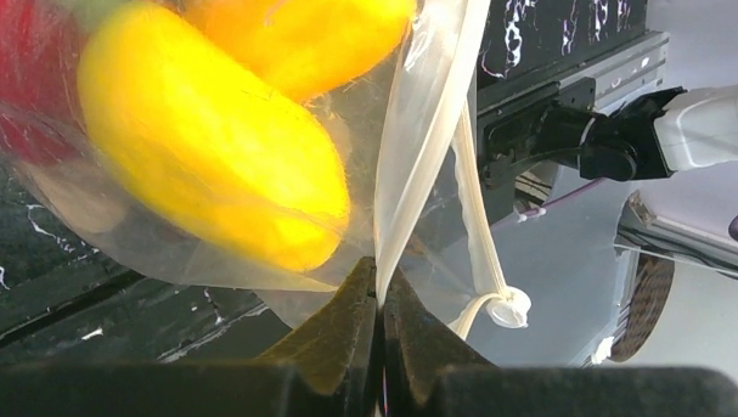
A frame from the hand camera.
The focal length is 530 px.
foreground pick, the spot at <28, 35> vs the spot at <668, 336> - the spot at <28, 35>
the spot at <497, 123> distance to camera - 52 cm
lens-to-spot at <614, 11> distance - 60 cm
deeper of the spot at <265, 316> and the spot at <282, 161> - the spot at <265, 316>
